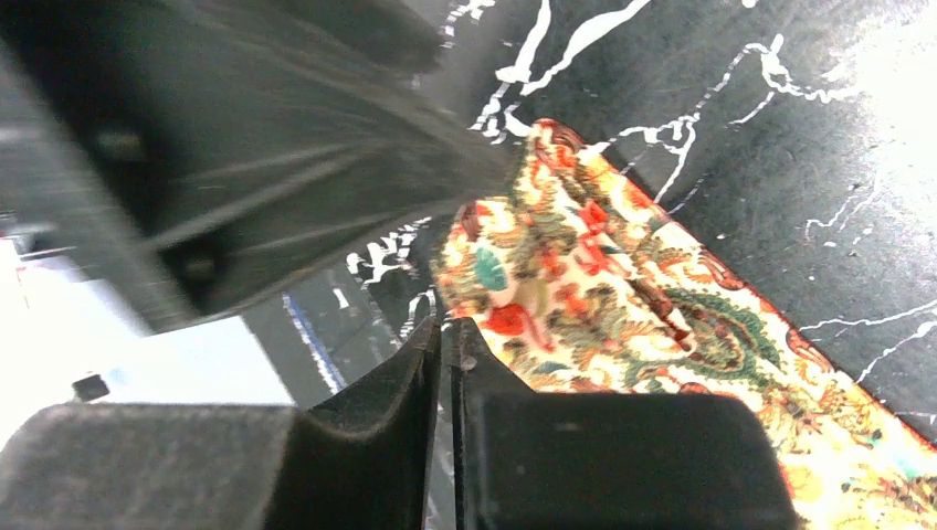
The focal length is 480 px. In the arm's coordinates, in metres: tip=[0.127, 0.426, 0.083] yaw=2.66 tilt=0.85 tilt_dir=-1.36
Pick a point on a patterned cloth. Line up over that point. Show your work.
Patterned cloth: at (557, 269)
Spot straight below the gripper: (484, 307)
Offset right in the image ≈ 0.020 m
Offset up in the image ≈ 0.013 m
Image right, in the arm's axes = (cos(yaw), sin(yaw)) = (cos(2.66), sin(2.66)) = (-0.886, 0.463)
Image up, in the arm's axes = (-sin(yaw), cos(yaw)) = (-0.463, -0.886)
Move = offset right × image right + offset up × image up = 0.020 × (-0.886, 0.463) + 0.013 × (-0.463, -0.886) = (-0.024, -0.002) m
Target = tip + move = (0.127, 0.426) + (-0.024, -0.002) = (0.103, 0.424) m
Length of the move = √((-0.024)² + (-0.002)²) = 0.024 m
Already lined up (within 0.02 m)? 0.024 ≥ 0.02, so no
